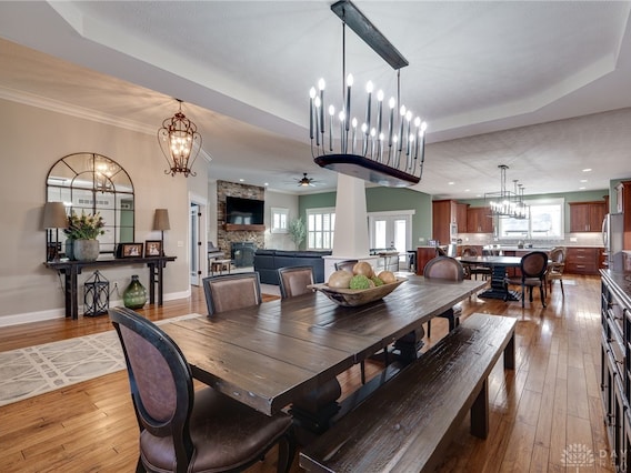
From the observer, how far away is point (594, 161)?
5740 millimetres

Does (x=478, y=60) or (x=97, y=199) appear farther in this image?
(x=97, y=199)

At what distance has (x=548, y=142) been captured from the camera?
4.75m

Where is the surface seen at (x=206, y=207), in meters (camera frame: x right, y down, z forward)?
(-2.49, -0.67, 7.27)

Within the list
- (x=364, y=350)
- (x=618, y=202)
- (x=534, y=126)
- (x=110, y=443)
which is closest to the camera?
(x=364, y=350)

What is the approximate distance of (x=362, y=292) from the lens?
6.48 feet

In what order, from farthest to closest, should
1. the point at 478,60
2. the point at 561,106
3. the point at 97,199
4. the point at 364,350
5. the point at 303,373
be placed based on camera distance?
1. the point at 97,199
2. the point at 561,106
3. the point at 478,60
4. the point at 364,350
5. the point at 303,373

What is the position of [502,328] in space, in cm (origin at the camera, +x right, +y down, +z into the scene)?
(164, 80, 266)

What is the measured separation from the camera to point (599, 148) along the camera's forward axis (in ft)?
16.2

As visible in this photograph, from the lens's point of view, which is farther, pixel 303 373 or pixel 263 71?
pixel 263 71

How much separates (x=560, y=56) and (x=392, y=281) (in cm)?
236

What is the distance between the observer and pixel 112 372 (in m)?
2.87

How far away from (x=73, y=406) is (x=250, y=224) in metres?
8.88

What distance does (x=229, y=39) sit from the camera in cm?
247

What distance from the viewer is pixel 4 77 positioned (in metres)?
3.74

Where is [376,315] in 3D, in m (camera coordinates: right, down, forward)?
(0.37, 0.49, 1.90)

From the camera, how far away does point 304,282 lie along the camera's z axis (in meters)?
2.89

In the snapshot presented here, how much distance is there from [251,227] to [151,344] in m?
10.1

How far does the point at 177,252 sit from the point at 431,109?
193 inches

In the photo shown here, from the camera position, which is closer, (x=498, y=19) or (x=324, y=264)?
(x=498, y=19)

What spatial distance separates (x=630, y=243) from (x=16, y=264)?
35.0 ft

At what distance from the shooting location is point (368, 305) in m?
2.16

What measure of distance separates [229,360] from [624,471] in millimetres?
1814
